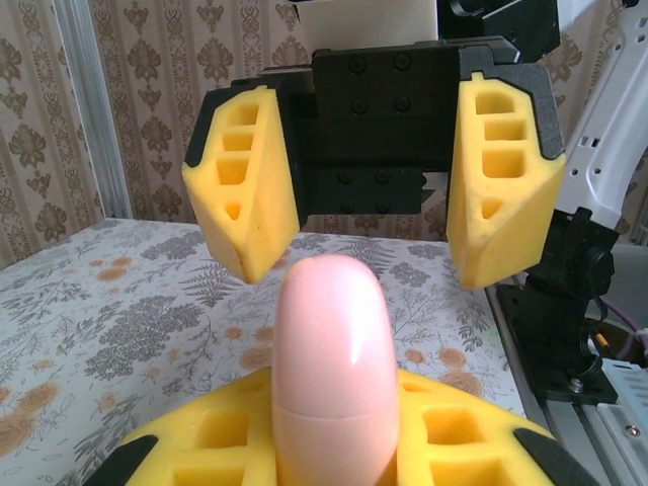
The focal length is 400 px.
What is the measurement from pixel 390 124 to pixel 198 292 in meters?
0.442

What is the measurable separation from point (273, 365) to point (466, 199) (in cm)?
6.3

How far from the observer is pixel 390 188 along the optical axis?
0.167m

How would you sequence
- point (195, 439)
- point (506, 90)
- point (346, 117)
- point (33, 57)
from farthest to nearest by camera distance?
point (33, 57) → point (346, 117) → point (506, 90) → point (195, 439)

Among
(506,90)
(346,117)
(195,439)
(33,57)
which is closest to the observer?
(195,439)

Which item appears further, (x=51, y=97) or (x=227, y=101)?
(x=51, y=97)

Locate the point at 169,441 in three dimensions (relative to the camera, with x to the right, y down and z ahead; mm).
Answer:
(-25, 31, 61)

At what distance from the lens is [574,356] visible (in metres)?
0.394

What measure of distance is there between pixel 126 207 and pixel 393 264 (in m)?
0.595

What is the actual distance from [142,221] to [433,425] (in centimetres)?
81.5

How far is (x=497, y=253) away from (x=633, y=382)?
40.5cm

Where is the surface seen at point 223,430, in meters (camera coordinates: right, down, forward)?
(-0.019, 0.033, 0.070)

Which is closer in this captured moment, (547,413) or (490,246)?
(490,246)

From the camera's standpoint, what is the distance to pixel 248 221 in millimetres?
104

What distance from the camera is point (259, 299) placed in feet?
1.700

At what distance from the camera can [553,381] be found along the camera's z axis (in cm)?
36.7

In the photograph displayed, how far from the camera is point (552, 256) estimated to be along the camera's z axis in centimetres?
37.3

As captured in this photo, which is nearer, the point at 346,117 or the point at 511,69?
the point at 511,69

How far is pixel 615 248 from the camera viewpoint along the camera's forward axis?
658mm

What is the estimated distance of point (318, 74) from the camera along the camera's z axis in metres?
0.143

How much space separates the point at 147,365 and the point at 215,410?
38.2 cm

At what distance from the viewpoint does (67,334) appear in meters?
0.447

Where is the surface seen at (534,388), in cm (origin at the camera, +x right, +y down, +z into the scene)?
(19.4, 13.5, 36.6)
